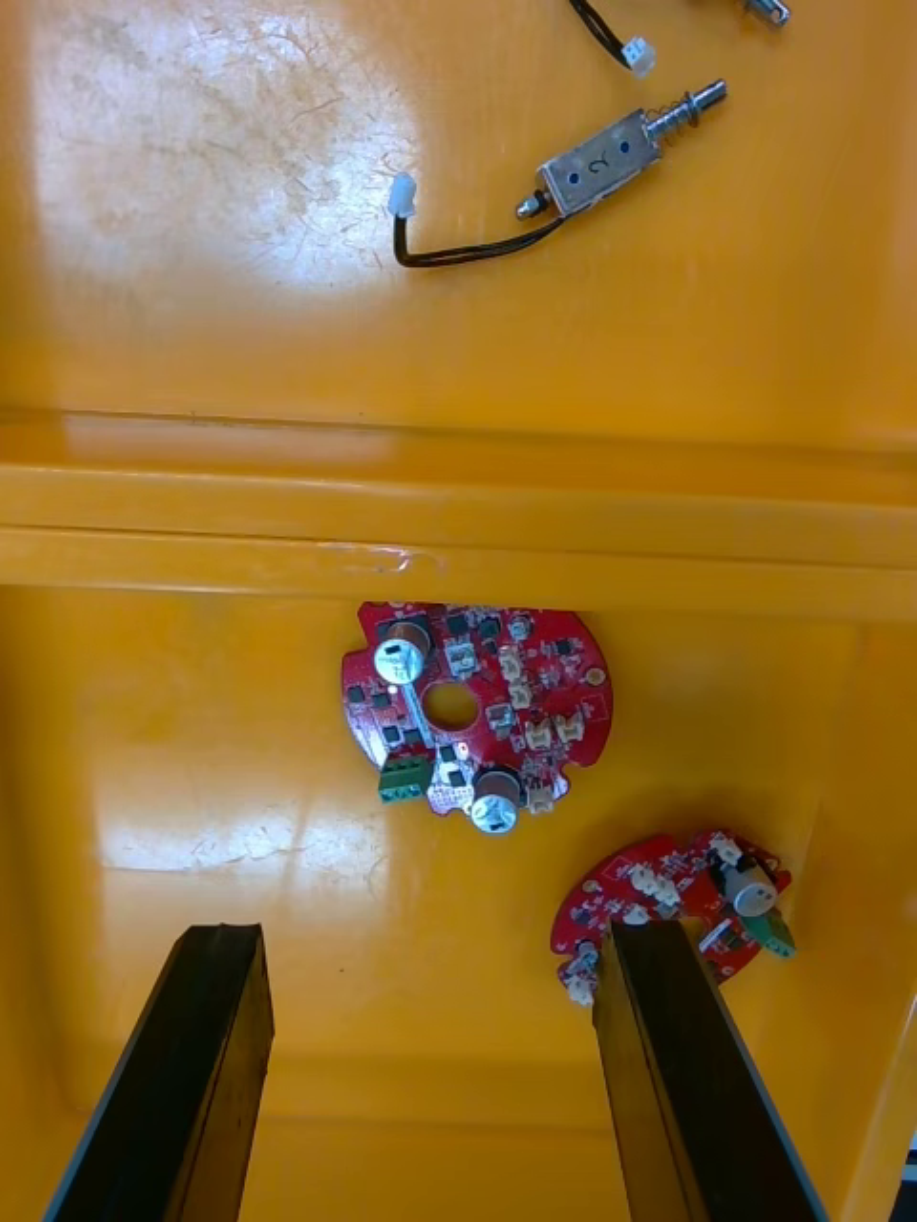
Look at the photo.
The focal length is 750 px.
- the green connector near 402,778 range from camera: 10 inches.
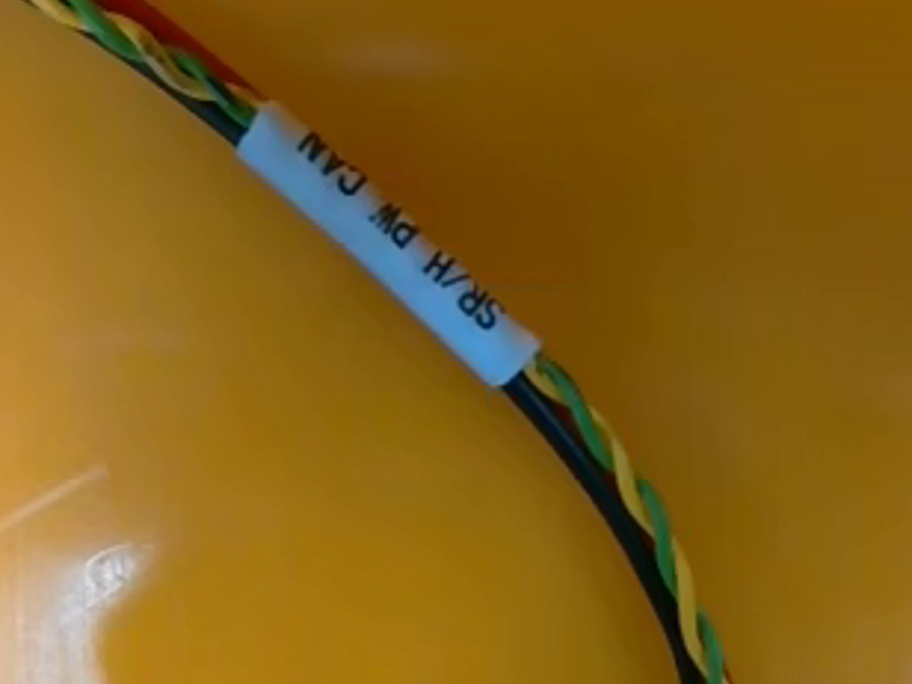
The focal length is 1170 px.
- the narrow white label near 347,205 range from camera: 3 inches.
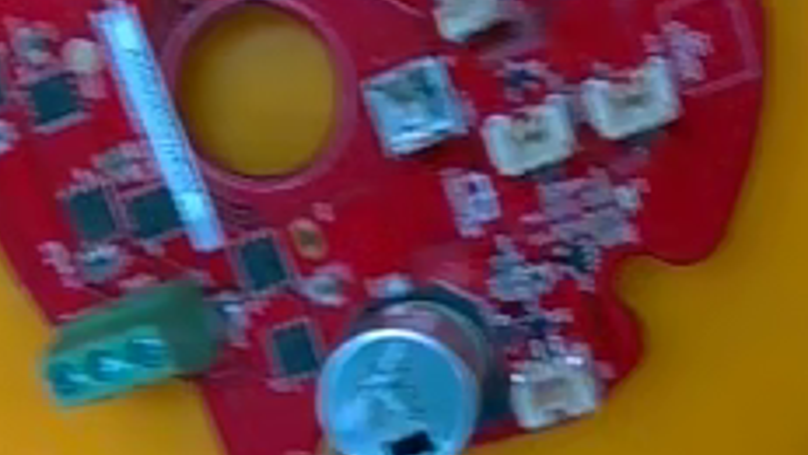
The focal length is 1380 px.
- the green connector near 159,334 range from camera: 6 inches.
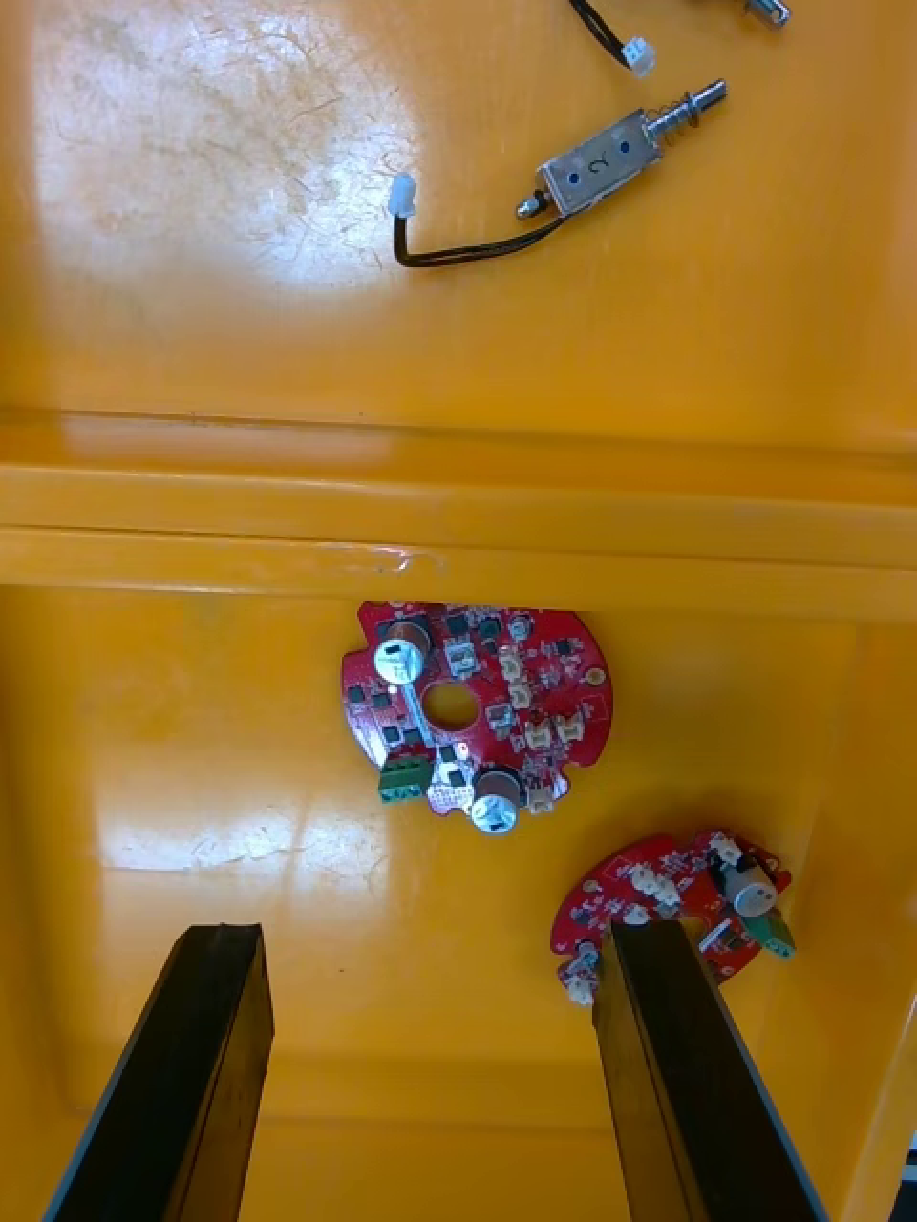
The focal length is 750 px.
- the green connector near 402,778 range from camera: 10 inches.
